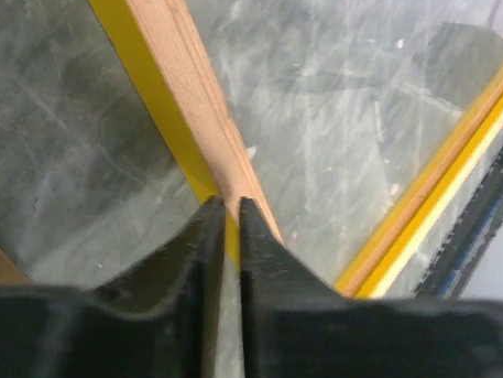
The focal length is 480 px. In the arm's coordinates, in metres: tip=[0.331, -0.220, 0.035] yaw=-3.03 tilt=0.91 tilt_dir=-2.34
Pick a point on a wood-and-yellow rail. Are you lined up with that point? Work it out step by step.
Wood-and-yellow rail: at (139, 14)
Spot straight below the gripper: (192, 185)
Offset right in the picture ~ -0.025 m
Offset up in the picture ~ 0.058 m
Picture right, in the arm's axes = (cos(yaw), sin(yaw)) = (cos(-3.03), sin(-3.03)) = (-0.994, -0.111)
Picture up, in the arm's axes = (-sin(yaw), cos(yaw)) = (0.111, -0.994)
Move = offset right * picture right + offset up * picture up = -0.025 * (-0.994, -0.111) + 0.058 * (0.111, -0.994) = (0.031, -0.055) m
Target = tip + move = (0.331, -0.220) + (0.031, -0.055) = (0.362, -0.275) m
Length of the move = sqrt(0.031**2 + (-0.055)**2) = 0.063 m
Lined up (within 0.02 m)? 0.063 >= 0.02, so no
